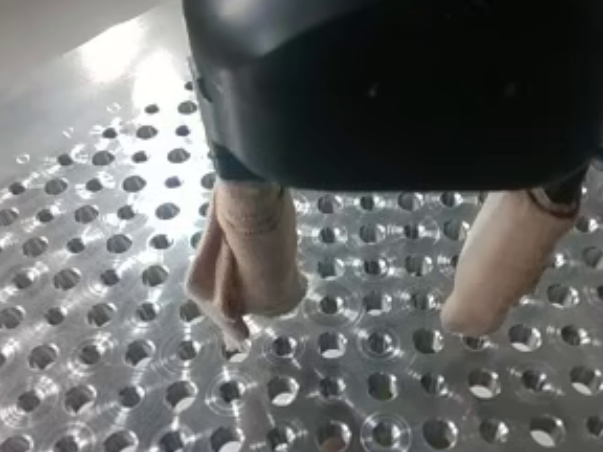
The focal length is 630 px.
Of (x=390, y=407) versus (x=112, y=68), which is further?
(x=112, y=68)

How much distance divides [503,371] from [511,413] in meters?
0.013

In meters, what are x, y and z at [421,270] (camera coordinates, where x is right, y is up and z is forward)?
(0.038, -0.014, 0.201)

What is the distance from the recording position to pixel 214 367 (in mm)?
184

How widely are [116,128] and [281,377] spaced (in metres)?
0.131

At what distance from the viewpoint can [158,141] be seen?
25.1cm

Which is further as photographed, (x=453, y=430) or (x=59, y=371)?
(x=59, y=371)

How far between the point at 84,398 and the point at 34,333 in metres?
0.029

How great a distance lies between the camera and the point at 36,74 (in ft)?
0.941

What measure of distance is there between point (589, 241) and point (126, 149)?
0.558 feet

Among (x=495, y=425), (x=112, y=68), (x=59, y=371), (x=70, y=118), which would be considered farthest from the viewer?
(x=112, y=68)

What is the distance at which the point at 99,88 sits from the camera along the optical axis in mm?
276

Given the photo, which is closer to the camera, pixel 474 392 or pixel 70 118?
pixel 474 392

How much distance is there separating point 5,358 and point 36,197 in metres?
0.066

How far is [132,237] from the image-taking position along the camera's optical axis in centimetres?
21.9

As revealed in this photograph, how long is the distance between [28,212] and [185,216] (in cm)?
5.5

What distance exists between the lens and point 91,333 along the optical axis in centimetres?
19.5

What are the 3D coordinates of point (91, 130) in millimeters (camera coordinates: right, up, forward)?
(-82, 37, 258)

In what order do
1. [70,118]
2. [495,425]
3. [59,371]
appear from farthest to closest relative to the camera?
[70,118], [59,371], [495,425]

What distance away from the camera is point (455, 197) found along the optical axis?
0.218 m

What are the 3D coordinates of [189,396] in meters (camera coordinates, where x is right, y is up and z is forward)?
(-0.031, -0.047, 0.178)

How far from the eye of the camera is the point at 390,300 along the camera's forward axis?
0.193 meters

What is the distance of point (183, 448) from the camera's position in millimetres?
168
